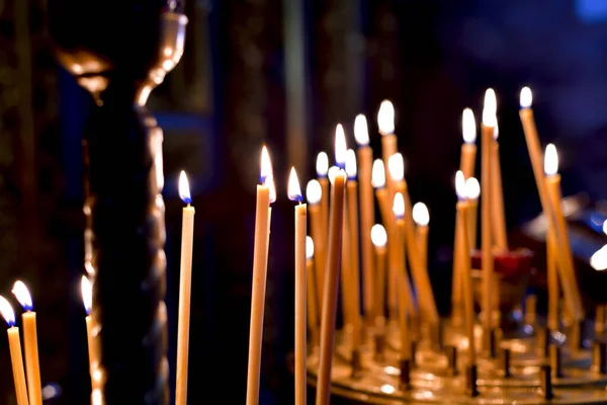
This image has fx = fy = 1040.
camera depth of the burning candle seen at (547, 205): 29.7 inches
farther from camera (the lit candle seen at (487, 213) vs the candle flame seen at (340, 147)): the lit candle
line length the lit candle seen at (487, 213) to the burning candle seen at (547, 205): 1.9 inches
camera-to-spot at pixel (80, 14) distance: 18.9 inches
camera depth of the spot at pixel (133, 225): 19.6 inches
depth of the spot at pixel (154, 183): 19.9 inches
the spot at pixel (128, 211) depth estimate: 19.6 inches
